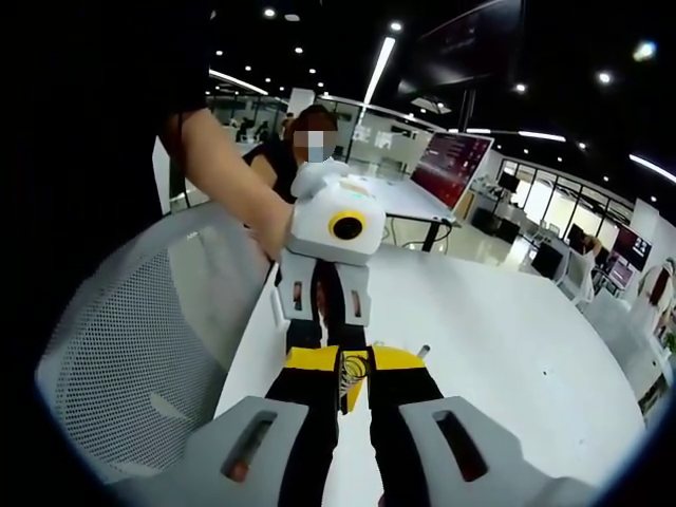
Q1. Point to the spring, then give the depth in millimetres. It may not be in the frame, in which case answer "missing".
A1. (x=353, y=370), 145 millimetres

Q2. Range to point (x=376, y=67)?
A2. It's roughly 3174 millimetres from the lens.

